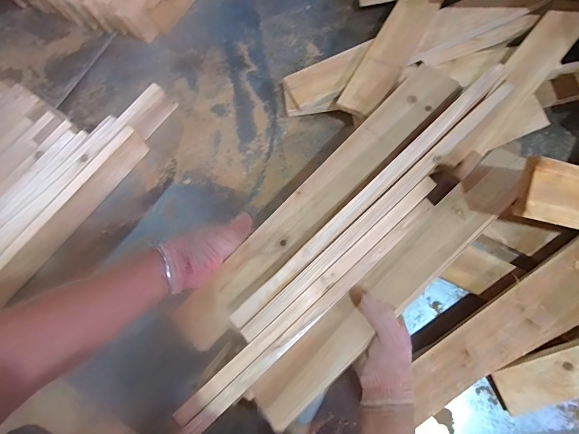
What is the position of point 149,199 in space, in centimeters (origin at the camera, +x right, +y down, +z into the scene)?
(-25.5, -3.3, 64.6)

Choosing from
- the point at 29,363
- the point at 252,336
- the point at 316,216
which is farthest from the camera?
the point at 316,216

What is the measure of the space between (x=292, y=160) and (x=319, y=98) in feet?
0.399

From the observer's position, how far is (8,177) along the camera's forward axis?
0.606 metres

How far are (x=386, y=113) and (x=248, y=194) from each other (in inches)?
10.92

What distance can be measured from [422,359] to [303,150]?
1.319 feet

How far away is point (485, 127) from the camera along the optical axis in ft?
1.860

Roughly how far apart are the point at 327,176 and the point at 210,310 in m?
0.248

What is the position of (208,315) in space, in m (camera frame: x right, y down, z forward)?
(-0.109, 0.133, 0.476)

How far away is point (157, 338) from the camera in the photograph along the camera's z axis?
584 millimetres

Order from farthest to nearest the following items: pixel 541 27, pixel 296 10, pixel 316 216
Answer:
pixel 296 10 > pixel 541 27 > pixel 316 216

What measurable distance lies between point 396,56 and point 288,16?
0.909ft

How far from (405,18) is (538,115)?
0.295m

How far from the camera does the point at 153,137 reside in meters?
0.686

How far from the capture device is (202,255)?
0.474 meters

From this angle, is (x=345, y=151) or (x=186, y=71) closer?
(x=345, y=151)

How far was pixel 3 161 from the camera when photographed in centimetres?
61.5

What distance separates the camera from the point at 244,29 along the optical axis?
0.728 metres

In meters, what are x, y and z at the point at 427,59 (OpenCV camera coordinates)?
(0.250, -0.285, 0.604)

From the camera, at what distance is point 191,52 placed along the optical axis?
722 millimetres

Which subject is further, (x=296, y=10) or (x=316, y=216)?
(x=296, y=10)

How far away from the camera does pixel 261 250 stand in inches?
19.09
